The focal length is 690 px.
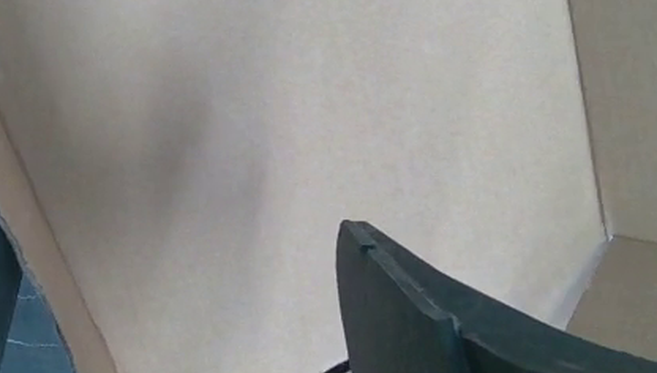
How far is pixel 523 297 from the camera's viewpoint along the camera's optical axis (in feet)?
0.86

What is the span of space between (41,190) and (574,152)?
0.18m

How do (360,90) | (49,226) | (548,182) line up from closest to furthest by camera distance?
(49,226) → (360,90) → (548,182)

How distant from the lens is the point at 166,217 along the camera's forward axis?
20.1cm

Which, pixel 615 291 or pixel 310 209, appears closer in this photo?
pixel 310 209

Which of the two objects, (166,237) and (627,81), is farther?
(627,81)

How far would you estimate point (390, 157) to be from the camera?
0.23 m

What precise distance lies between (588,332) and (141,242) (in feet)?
0.52

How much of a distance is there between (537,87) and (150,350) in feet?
0.51

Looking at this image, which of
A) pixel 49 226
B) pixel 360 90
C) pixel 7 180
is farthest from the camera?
pixel 360 90

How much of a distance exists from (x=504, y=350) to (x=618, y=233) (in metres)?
0.20

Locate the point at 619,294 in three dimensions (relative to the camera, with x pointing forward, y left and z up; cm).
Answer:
(25.6, -9.8, -3.7)

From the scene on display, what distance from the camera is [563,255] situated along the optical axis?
0.27m

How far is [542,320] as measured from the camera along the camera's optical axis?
0.873 feet

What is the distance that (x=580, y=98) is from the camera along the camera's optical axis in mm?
252

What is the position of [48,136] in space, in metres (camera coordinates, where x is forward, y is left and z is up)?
(0.178, 0.077, 0.014)

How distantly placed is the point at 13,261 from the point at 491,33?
0.17 metres

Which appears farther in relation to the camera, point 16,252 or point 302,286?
point 302,286

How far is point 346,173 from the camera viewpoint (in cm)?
22.5

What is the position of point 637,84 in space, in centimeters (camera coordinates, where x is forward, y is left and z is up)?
(23.5, -9.6, 3.3)

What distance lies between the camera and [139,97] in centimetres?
18.7

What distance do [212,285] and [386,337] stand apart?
12.1 centimetres

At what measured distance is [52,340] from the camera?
0.22m
